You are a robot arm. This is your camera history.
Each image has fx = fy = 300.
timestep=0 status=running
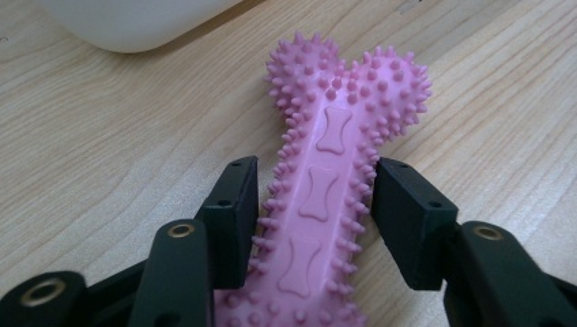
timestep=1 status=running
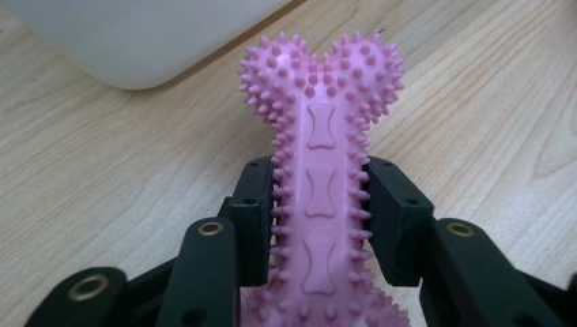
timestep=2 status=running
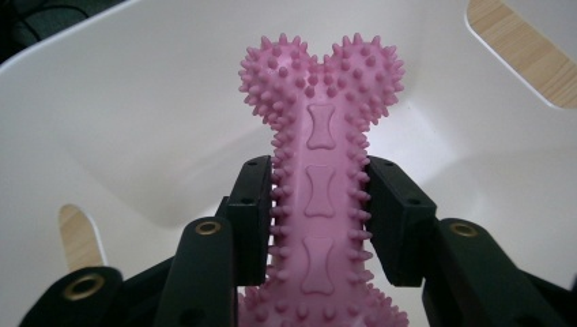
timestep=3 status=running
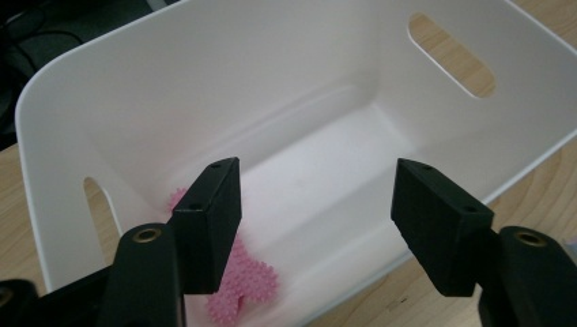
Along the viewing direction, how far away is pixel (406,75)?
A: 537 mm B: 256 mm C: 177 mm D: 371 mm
B: 256 mm
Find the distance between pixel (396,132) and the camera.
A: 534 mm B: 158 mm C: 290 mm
C: 290 mm
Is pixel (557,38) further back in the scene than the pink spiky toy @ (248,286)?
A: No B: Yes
A: No
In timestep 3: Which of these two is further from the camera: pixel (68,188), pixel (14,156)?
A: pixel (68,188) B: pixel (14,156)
B: pixel (14,156)
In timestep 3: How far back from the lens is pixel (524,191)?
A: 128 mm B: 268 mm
B: 268 mm
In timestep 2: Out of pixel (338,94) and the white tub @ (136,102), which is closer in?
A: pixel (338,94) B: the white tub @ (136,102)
A: pixel (338,94)
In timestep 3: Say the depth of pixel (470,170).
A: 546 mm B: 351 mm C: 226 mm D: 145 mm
C: 226 mm
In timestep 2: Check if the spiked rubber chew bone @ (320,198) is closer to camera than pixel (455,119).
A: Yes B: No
A: Yes
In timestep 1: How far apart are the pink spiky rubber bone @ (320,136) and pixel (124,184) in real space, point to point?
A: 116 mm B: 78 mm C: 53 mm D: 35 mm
A: 116 mm
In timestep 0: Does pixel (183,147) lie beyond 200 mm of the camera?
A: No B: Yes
A: No
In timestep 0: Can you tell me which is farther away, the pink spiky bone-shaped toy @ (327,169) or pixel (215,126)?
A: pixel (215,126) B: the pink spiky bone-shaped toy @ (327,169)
A: pixel (215,126)
